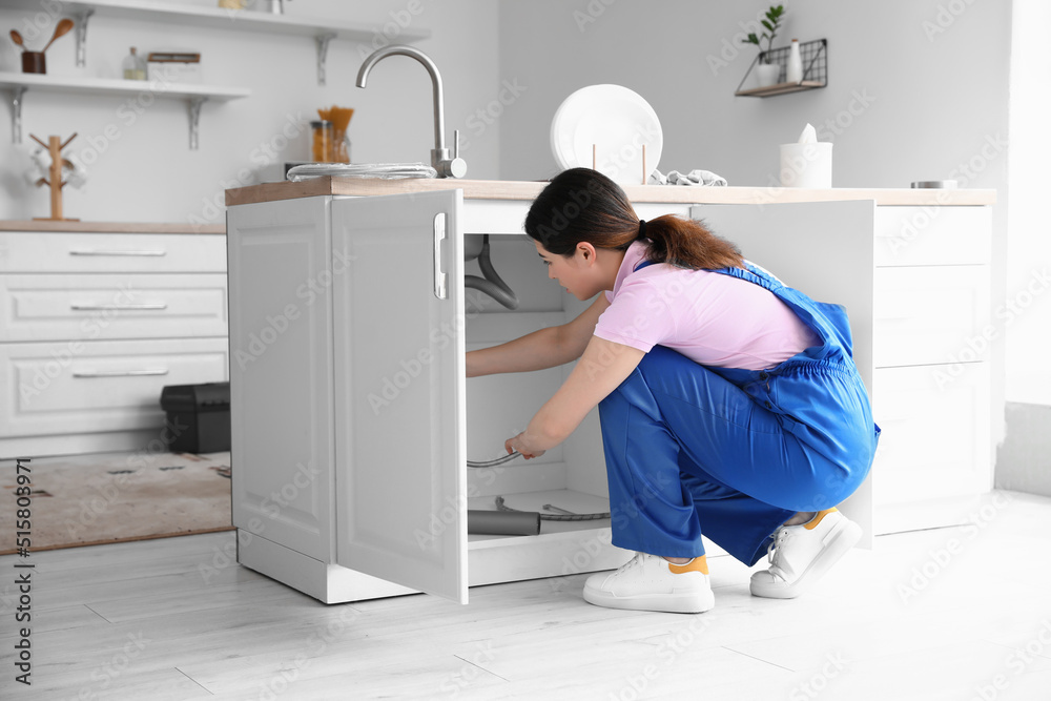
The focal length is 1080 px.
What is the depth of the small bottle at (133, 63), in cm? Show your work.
Opposite edges: (134, 46), (134, 80)
True size: about 14.1 cm
Apparent size = 80 - 46 = 34 px
Depth = focal length * true size / apparent size = 1080 * 14.1 / 34 = 447.9 cm
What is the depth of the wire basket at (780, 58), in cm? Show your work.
Opposite edges: (734, 94), (828, 78)
True size: about 33.3 cm
Apparent size = sqrt((828 - 734)^2 + (94 - 78)^2) = 95 px
Depth = focal length * true size / apparent size = 1080 * 33.3 / 95 = 378.6 cm
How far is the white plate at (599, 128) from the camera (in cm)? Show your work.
Opposite edges: (549, 134), (662, 134)
True size: about 27.0 cm
Apparent size = 662 - 549 = 113 px
Depth = focal length * true size / apparent size = 1080 * 27.0 / 113 = 258.1 cm
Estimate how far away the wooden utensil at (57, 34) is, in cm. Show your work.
Opposite edges: (72, 19), (41, 50)
True size: about 17.8 cm
Apparent size = sqrt((72 - 41)^2 + (50 - 19)^2) = 44 px
Depth = focal length * true size / apparent size = 1080 * 17.8 / 44 = 436.9 cm
